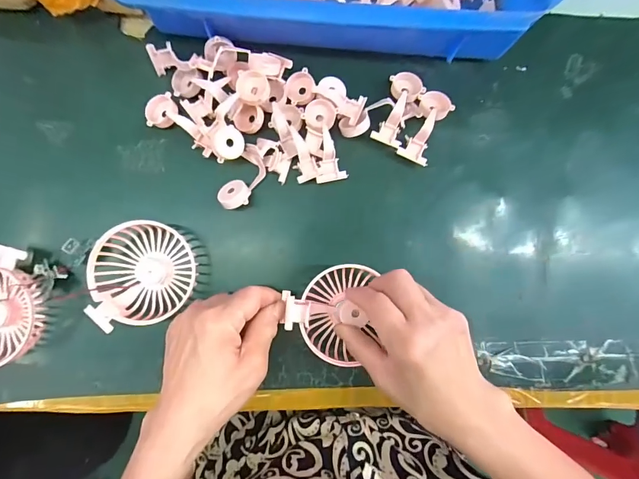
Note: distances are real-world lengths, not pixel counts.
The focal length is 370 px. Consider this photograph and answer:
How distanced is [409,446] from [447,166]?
263mm

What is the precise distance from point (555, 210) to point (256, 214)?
0.995 ft

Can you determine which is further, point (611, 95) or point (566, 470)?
point (611, 95)

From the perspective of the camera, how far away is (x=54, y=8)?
0.320 meters

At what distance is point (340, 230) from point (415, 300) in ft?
0.473

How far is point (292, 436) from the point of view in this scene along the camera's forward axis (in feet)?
1.121

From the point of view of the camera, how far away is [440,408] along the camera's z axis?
26.0 centimetres

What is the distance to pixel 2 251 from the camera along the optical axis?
0.322m

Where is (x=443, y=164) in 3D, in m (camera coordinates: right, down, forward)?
(0.124, -0.075, 0.365)

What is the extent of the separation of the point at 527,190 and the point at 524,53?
5.58 inches

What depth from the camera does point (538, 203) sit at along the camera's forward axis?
0.365 metres

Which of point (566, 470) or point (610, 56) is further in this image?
point (610, 56)

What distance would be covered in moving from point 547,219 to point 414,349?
218 mm

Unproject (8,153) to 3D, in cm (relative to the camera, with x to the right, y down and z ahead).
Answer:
(-31.8, -8.8, 37.5)

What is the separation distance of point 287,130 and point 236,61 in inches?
3.33

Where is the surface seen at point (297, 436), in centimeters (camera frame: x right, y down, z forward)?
(-2.1, 18.3, 34.1)

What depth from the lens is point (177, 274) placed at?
34.7 centimetres

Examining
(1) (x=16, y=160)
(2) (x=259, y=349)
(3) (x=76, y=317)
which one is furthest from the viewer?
(1) (x=16, y=160)

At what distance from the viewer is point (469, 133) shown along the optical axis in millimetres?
368

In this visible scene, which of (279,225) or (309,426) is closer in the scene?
(309,426)

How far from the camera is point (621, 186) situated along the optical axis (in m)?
0.365

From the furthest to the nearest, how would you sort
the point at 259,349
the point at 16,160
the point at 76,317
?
the point at 16,160 > the point at 76,317 > the point at 259,349

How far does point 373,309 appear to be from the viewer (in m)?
0.281
